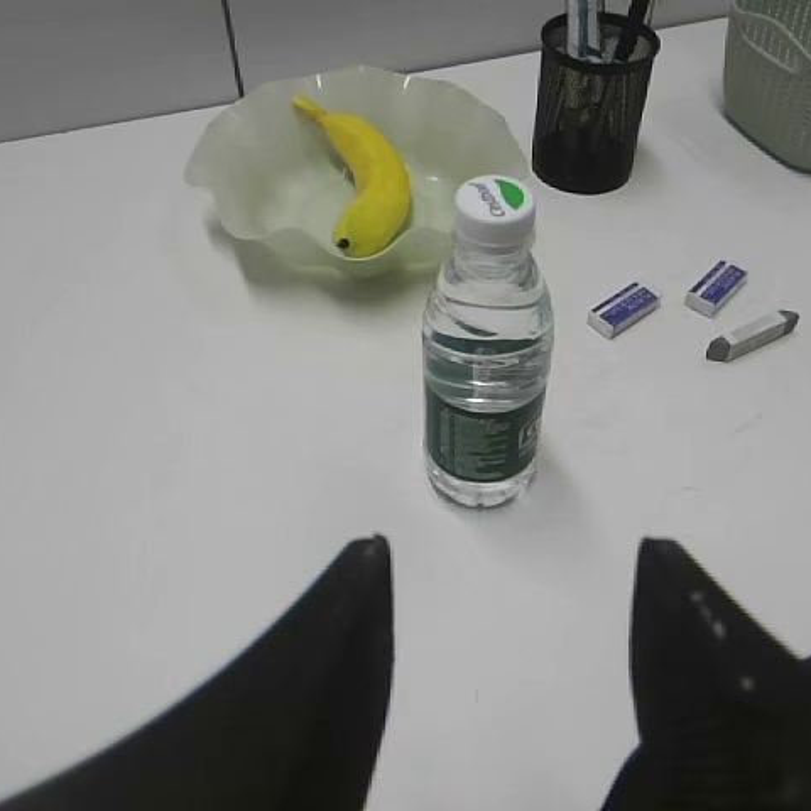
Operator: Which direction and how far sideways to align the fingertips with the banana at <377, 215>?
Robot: 7.6cm left
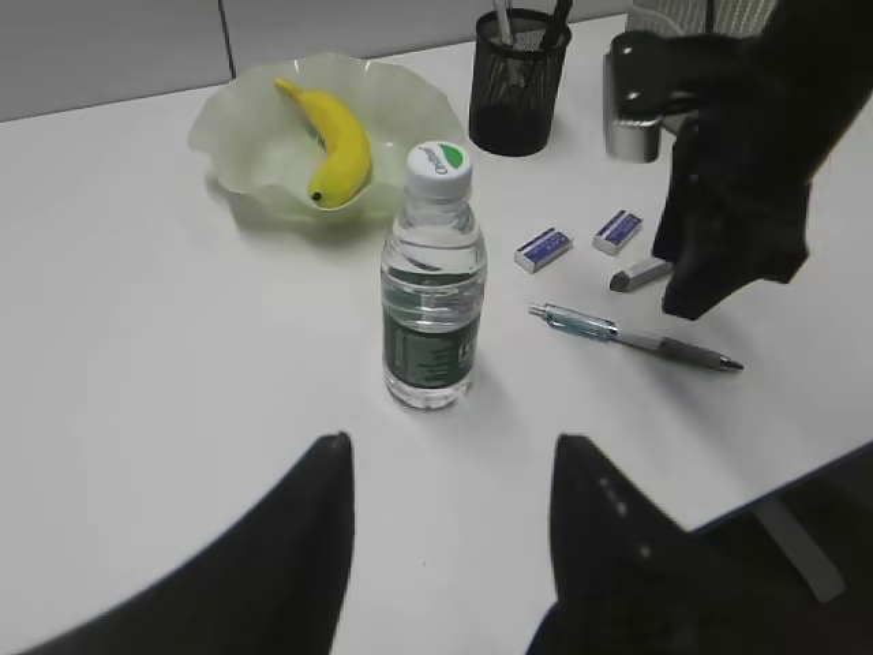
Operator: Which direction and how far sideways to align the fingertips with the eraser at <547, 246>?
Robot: 8.0cm right
